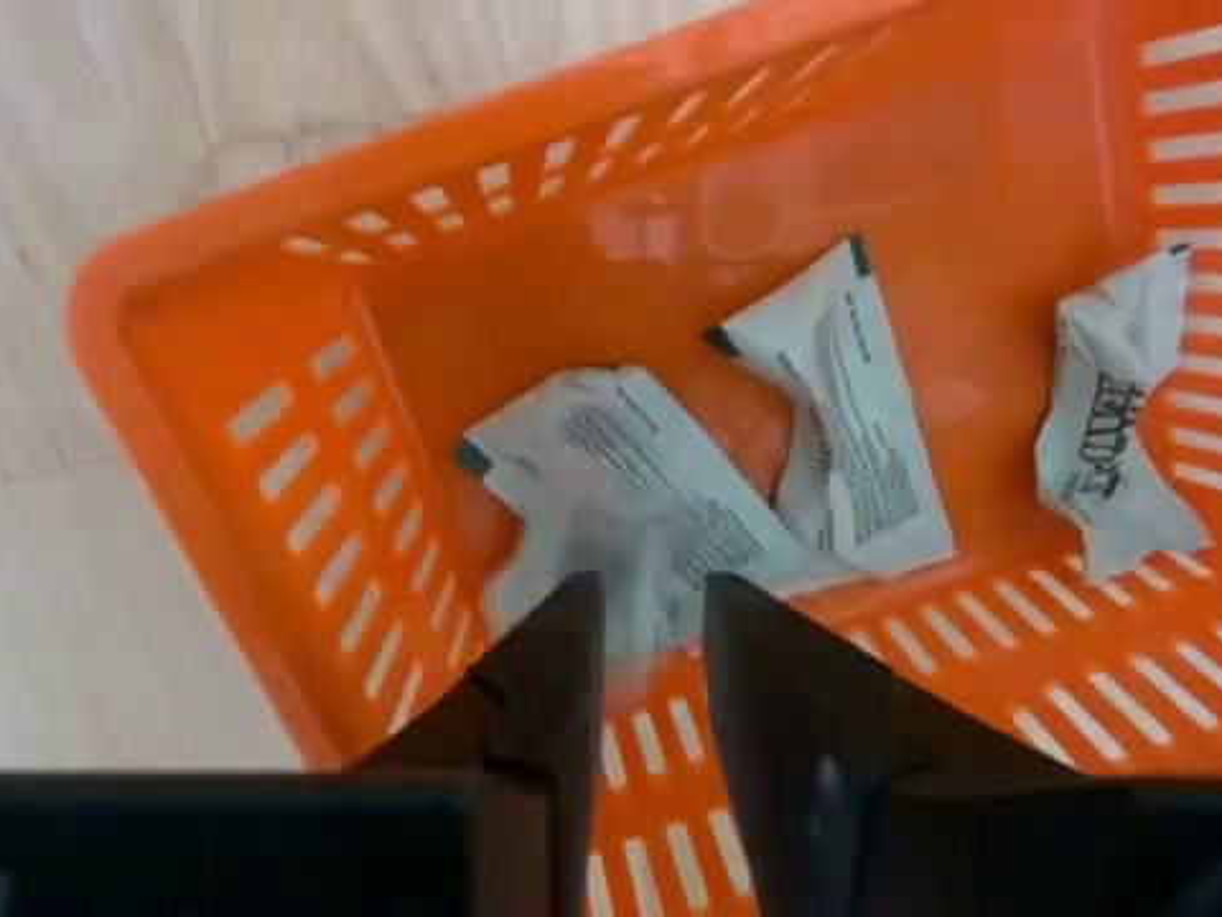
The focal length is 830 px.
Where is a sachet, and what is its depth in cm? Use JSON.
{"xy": [619, 490], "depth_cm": 13.8}
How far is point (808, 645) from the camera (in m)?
0.082
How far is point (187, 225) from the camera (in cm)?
7.3
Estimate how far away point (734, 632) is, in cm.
8.9
